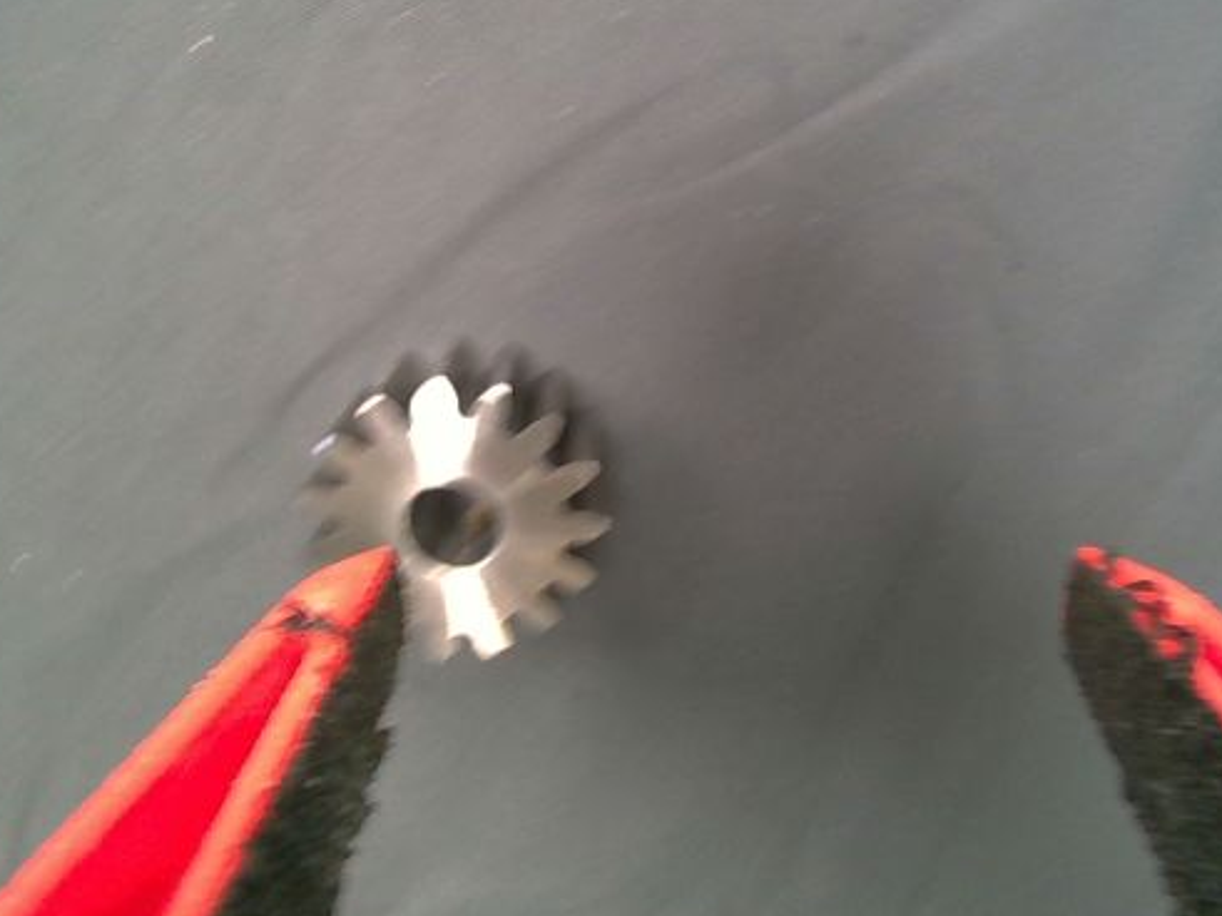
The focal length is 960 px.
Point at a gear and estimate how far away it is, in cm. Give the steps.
Pixel: (431, 479)
Edges: (375, 394), (558, 610)
Apparent span = √((558 - 375)² + (610 - 394)²) = 283 px
Physical span ≈ 4.8 cm
Distance from the camera = focal length × physical span / apparent span = 960 × 4.8 / 283 = 16.3 cm
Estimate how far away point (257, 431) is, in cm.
18.1
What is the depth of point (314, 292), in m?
0.175
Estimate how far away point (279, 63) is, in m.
0.164
